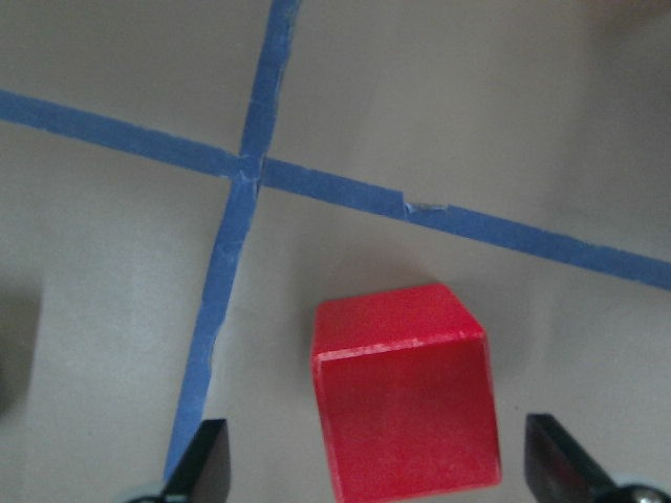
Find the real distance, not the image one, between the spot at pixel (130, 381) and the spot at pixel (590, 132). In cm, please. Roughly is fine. 19 cm
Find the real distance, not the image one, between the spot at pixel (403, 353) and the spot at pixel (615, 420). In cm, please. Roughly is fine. 11 cm
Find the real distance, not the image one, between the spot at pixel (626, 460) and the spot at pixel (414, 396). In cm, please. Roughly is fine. 12 cm
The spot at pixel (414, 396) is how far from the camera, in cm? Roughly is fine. 13 cm
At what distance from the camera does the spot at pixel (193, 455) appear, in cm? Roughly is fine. 12 cm
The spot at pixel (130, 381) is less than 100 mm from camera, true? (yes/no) no
